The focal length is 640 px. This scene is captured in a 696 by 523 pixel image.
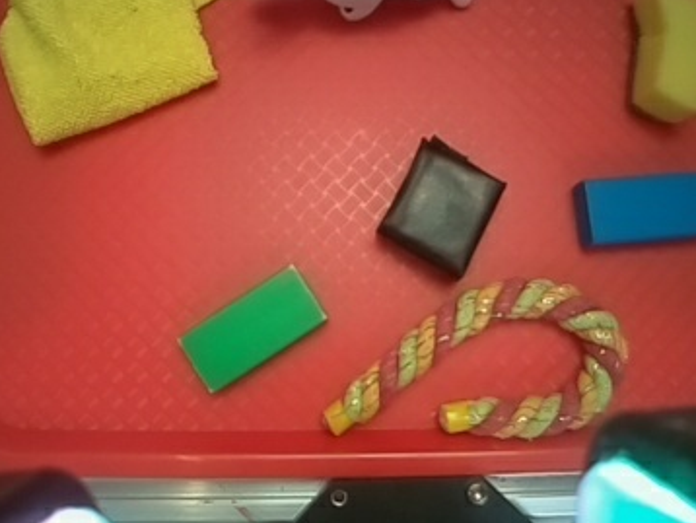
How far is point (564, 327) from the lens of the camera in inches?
11.37

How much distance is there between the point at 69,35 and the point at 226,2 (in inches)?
2.97

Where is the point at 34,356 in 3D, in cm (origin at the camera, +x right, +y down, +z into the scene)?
(-14.5, 4.4, 29.3)

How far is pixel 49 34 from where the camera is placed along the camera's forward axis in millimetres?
289

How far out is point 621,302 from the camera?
0.297m

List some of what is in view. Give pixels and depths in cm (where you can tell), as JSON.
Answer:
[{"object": "yellow sponge", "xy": [679, 47], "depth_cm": 29.4}, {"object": "red tray", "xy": [347, 442]}]

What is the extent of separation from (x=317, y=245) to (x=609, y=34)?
179 millimetres

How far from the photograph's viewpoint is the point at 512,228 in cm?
30.3

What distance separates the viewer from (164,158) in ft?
1.000

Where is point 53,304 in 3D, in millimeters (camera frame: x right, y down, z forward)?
(-137, 20, 296)

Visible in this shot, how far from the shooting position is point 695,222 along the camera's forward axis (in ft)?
0.955

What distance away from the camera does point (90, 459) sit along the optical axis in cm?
27.5

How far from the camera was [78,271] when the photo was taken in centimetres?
29.8

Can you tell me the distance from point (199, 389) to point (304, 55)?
166 mm

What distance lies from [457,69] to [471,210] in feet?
0.247
